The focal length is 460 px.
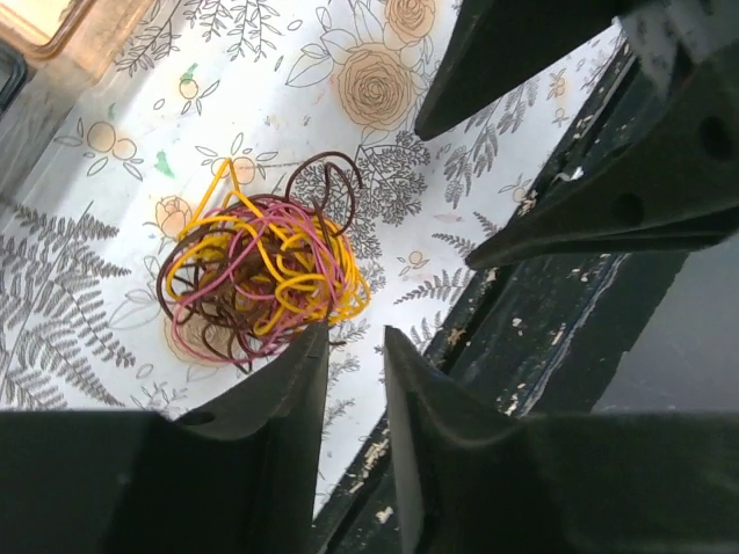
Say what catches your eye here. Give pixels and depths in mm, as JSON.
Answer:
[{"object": "table", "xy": [450, 219], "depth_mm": 257}]

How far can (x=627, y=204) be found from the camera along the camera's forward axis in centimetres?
10.6

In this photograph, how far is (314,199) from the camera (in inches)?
9.03

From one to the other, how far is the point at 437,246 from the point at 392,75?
0.303 ft

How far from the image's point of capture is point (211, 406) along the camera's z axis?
0.081 metres

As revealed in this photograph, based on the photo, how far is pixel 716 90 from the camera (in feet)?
0.232

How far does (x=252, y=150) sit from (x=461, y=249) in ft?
0.414

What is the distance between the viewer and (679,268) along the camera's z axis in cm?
32.2

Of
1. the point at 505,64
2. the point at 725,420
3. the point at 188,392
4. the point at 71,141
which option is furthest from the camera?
the point at 188,392

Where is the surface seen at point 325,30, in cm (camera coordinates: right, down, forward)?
(-2.1, -11.7, 21.5)

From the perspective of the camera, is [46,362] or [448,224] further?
[448,224]

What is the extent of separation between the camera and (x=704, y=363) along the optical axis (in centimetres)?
35.4

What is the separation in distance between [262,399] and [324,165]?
0.537ft

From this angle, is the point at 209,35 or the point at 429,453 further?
the point at 209,35

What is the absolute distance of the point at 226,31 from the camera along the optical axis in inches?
7.92

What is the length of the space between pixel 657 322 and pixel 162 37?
1.153ft

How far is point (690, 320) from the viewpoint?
0.338m

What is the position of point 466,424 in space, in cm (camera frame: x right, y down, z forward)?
(1.5, 2.3, 7.1)
